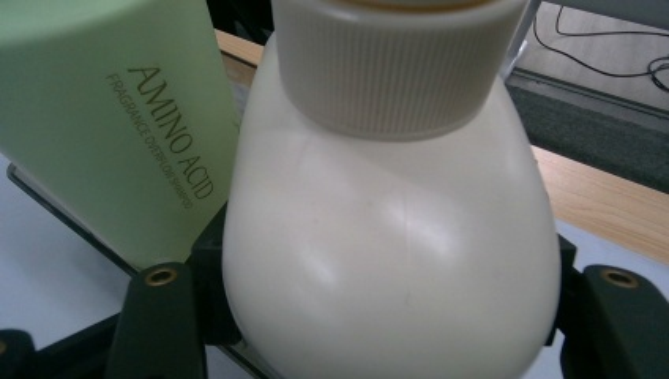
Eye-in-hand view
Operator: Tell which is farther away: point [559, 150] or point [264, 275]. Tell me briefly.
Robot: Probably point [559, 150].
Operator: Tell which is farther away: the cream bottle at [395, 237] or point [57, 109]. Tell me briefly.
Robot: Probably point [57, 109].
Operator: Tell which is farther away: point [174, 292] or point [172, 103]. Tell me briefly.
Robot: Probably point [172, 103].
Operator: Tell which is farther away: point [616, 57] or point [67, 90]. Tell me briefly.
Robot: Probably point [616, 57].
Operator: dist point [67, 90] to the cream bottle at [395, 237], in inches? Tell me briefly.
Robot: 3.3 inches or so.
